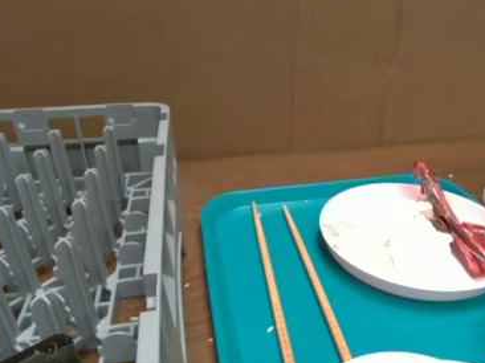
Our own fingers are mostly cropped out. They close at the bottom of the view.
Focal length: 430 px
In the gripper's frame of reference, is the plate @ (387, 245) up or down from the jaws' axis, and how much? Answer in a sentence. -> For the arm to point straight at the plate @ (387, 245), its up/down shift in the gripper's own frame is 5.7 inches down.
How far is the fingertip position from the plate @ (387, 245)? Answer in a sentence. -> The plate @ (387, 245) sits 13.1 inches from the gripper's fingertips.
